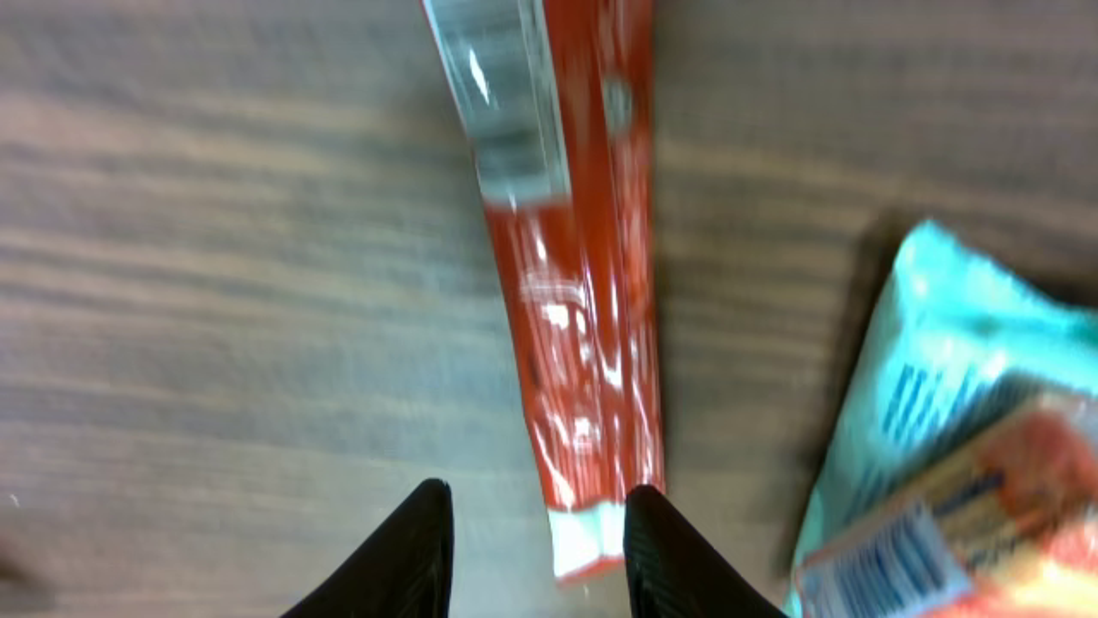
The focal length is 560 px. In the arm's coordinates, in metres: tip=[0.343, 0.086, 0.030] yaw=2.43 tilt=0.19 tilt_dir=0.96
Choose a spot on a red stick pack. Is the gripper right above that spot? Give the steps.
Red stick pack: at (584, 258)
Spot straight below the gripper: (541, 393)
Offset right in the picture ≈ 0.008 m
Offset up in the picture ≈ 0.032 m
Picture right, in the arm's axes = (cos(yaw), sin(yaw)) = (cos(2.43), sin(2.43)) = (-0.757, 0.653)
Picture up, in the arm's axes = (-sin(yaw), cos(yaw)) = (-0.653, -0.757)
Move = offset right × picture right + offset up × picture up = 0.008 × (-0.757, 0.653) + 0.032 × (-0.653, -0.757) = (-0.027, -0.019) m
New position = tip + move = (0.343, 0.086) + (-0.027, -0.019) = (0.316, 0.067) m
Length of the move = √((-0.027)² + (-0.019)²) = 0.033 m
Lined up (within 0.02 m)? 0.033 ≥ 0.02, so no
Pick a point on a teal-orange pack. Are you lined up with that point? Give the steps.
Teal-orange pack: at (961, 447)
Spot straight below the gripper: (541, 393)
Offset right in the picture ≈ 0.072 m
Offset up in the picture ≈ 0.010 m (measured parallel to the ground, though from here the point appears below the landing spot)
Picture right, in the arm's axes = (cos(yaw), sin(yaw)) = (cos(2.43), sin(2.43)) = (-0.757, 0.653)
Picture up, in the arm's axes = (-sin(yaw), cos(yaw)) = (-0.653, -0.757)
Move = offset right × picture right + offset up × picture up = 0.072 × (-0.757, 0.653) + 0.010 × (-0.653, -0.757) = (-0.061, 0.039) m
New position = tip + move = (0.343, 0.086) + (-0.061, 0.039) = (0.282, 0.125) m
Length of the move = √((-0.061)² + 0.039²) = 0.072 m
Lined up (within 0.02 m)? 0.072 ≥ 0.02, so no
